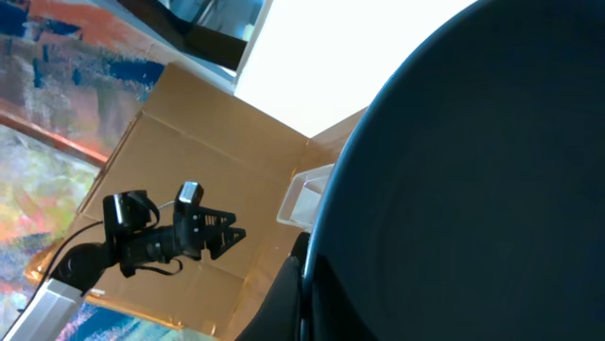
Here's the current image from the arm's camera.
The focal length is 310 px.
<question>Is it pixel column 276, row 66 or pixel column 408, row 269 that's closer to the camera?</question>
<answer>pixel column 408, row 269</answer>
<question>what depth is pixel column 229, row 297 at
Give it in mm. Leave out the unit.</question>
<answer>1096</answer>
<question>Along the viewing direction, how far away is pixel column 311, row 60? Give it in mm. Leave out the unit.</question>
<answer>798</answer>
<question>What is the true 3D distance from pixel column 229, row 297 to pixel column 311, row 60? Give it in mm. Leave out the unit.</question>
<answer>850</answer>
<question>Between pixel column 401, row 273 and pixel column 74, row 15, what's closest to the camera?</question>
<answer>pixel column 401, row 273</answer>
